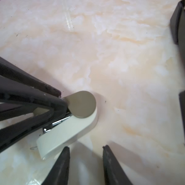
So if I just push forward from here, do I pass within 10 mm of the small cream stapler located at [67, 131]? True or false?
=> False.
